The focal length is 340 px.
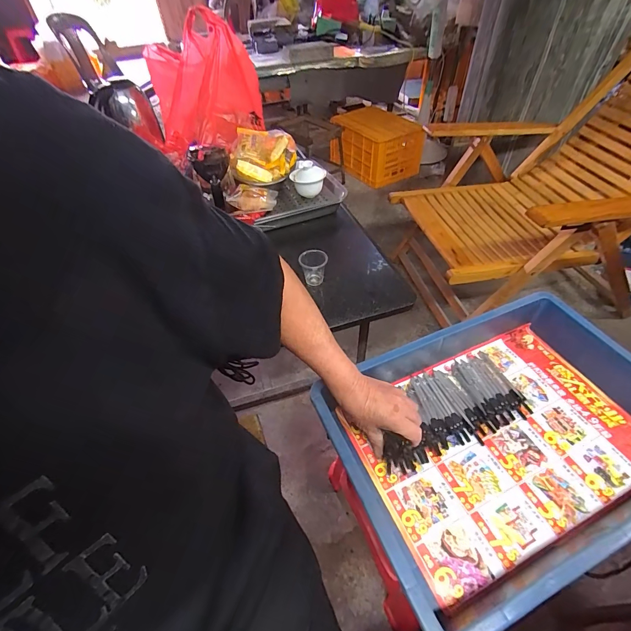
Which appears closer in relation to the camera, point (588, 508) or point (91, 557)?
point (91, 557)

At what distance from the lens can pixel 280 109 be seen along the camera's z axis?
2508 mm

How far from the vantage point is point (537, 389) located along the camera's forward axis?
51.2 cm

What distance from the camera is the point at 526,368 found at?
0.538 metres

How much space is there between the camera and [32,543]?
0.141m

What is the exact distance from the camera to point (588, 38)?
97.3 cm

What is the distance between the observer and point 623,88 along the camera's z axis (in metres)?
0.950

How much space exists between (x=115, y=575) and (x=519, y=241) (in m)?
1.178

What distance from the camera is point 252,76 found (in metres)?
0.817

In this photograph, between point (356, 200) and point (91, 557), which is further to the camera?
point (356, 200)

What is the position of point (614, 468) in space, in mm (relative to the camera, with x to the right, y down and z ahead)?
(380, 194, 432)

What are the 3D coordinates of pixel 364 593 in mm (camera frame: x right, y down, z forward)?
(105, 594, 727)

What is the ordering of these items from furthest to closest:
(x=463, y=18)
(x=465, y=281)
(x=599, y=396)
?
1. (x=463, y=18)
2. (x=465, y=281)
3. (x=599, y=396)

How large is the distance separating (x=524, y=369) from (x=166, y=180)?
564 mm

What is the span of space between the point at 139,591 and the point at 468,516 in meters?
0.369

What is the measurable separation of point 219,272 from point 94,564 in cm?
16.5

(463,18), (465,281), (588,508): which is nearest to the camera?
(588,508)

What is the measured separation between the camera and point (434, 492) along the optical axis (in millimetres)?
426

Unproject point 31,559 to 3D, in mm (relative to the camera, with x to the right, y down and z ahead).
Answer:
(-118, 102, 142)

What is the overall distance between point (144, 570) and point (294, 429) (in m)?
0.827

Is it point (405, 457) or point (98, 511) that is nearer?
point (98, 511)

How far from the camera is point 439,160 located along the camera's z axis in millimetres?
1958

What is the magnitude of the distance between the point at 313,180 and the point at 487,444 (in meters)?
0.617
